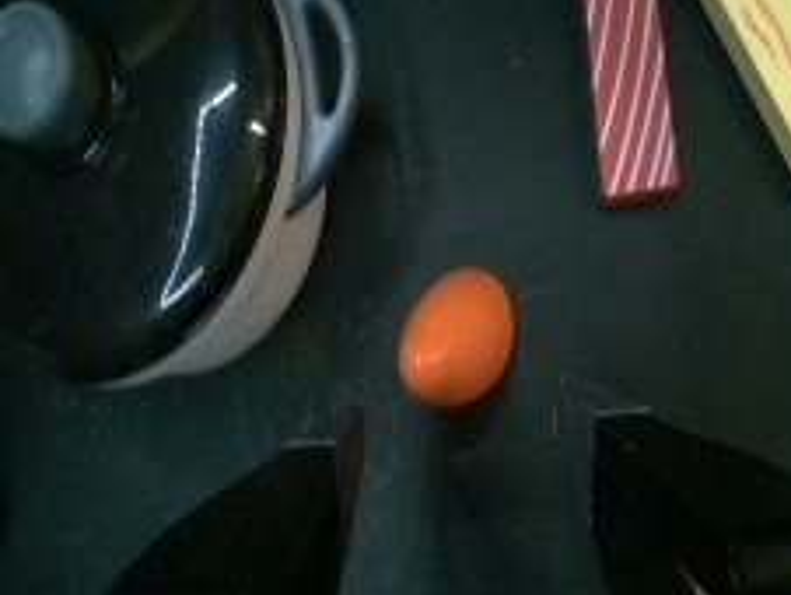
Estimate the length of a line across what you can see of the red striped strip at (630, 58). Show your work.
Actual size ≈ 2.5 cm
Edge pixels: (589, 63), (662, 55)
Size in pixels = √((662 − 589)² + (63 − 55)²) = 73 px
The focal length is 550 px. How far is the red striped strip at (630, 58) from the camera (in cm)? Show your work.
Depth = focal length × actual size ÷ size in pixels = 550 × 2.5 ÷ 73 = 18.8 cm
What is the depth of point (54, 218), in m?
0.144
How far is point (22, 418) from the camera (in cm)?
21.8
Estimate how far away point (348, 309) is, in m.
0.206
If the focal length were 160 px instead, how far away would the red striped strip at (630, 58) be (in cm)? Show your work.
Depth = focal length × actual size ÷ size in pixels = 160 × 2.5 ÷ 73 = 5.5 cm
